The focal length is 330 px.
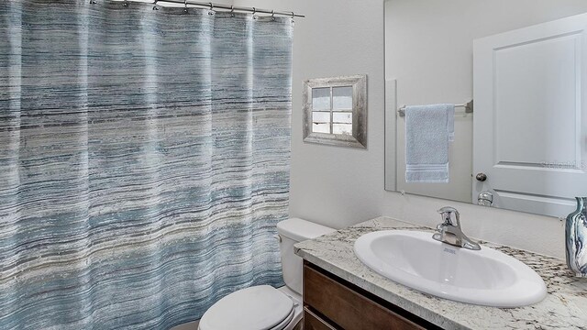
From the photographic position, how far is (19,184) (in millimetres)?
1388

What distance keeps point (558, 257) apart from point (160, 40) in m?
1.87

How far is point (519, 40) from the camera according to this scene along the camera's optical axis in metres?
1.16

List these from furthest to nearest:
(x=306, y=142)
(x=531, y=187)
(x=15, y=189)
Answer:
(x=306, y=142)
(x=15, y=189)
(x=531, y=187)

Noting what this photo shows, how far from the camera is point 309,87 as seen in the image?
198cm

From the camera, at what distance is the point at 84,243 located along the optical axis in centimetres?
150

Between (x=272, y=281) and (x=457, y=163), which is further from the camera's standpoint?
(x=272, y=281)

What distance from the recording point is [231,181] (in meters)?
1.85

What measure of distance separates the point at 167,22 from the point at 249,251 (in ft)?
4.26

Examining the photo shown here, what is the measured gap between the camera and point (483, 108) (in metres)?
1.25

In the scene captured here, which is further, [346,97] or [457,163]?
[346,97]

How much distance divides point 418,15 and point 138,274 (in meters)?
1.78

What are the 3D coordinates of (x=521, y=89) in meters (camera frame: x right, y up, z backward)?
(0.79, 0.26, -1.16)

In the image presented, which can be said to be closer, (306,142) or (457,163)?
(457,163)

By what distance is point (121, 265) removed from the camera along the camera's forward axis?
63.4 inches

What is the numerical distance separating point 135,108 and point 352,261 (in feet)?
3.99

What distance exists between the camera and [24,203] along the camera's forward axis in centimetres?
140

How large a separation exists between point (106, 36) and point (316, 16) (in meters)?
1.09

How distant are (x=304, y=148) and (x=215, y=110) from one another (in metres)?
0.59

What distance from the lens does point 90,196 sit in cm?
152

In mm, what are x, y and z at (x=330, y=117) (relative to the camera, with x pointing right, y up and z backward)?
(210, 267, -1880)

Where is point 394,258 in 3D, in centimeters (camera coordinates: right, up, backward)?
(40, -37, -132)

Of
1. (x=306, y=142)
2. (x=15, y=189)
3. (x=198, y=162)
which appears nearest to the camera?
(x=15, y=189)
